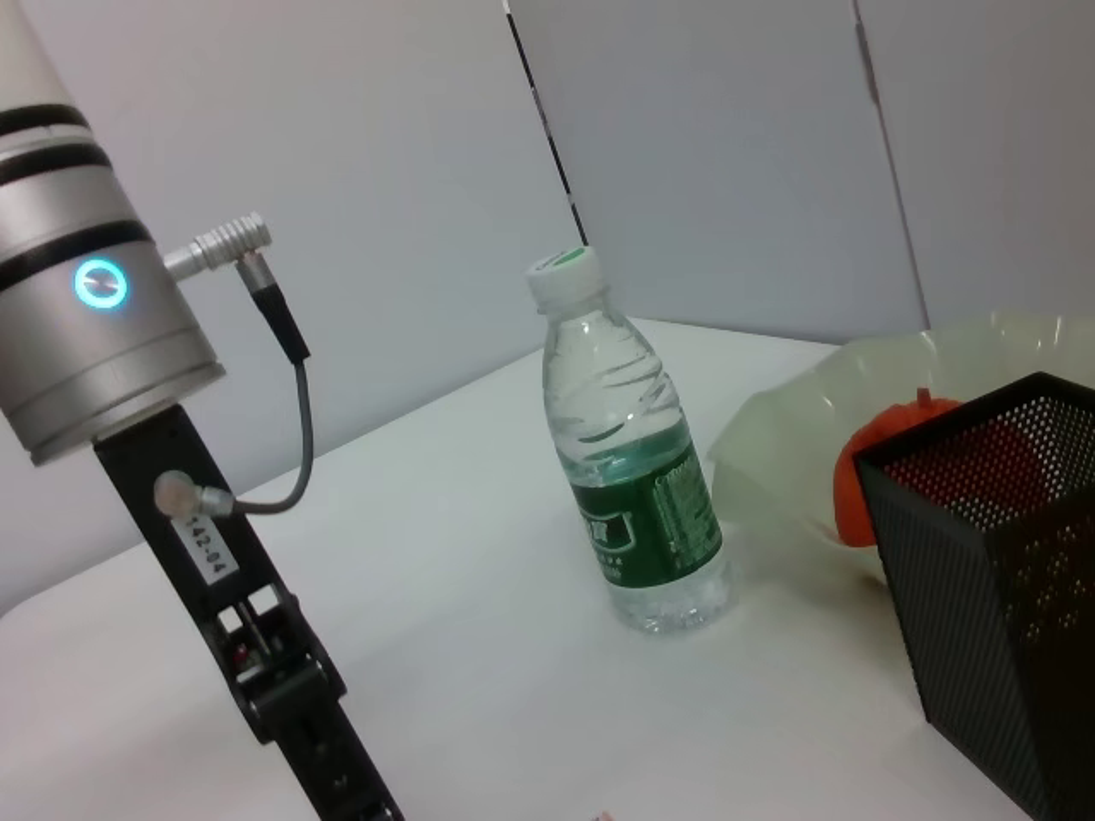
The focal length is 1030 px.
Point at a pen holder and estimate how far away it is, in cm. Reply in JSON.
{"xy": [1001, 584], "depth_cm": 27.7}
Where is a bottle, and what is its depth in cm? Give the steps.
Location: (632, 464)
Edge pixels: (558, 256), (688, 627)
Size in the image = sqrt((688 - 558)^2 + (627 - 256)^2) = 393 px
Actual size: about 17.7 cm
Distance = focal length * actual size / size in the image = 1030 * 17.7 / 393 = 46.4 cm
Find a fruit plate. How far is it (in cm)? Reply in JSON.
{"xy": [796, 430], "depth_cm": 54.1}
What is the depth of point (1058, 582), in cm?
27.8
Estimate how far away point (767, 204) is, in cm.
75.0
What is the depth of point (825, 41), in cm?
63.5
